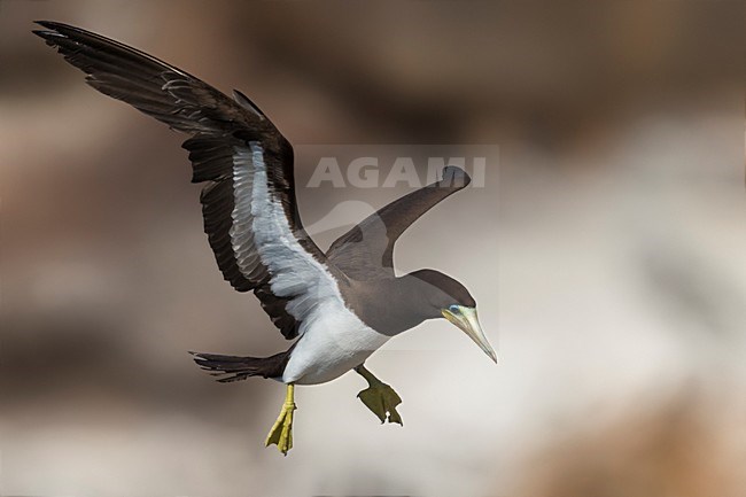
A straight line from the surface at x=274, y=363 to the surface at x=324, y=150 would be 39 cm long.
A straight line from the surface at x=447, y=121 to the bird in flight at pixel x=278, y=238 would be 41 cm long.
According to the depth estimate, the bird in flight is 263 cm from the camera.
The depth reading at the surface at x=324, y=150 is 284 cm.
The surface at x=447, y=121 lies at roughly 285 cm from the camera.
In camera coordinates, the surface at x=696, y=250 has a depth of 289 cm.
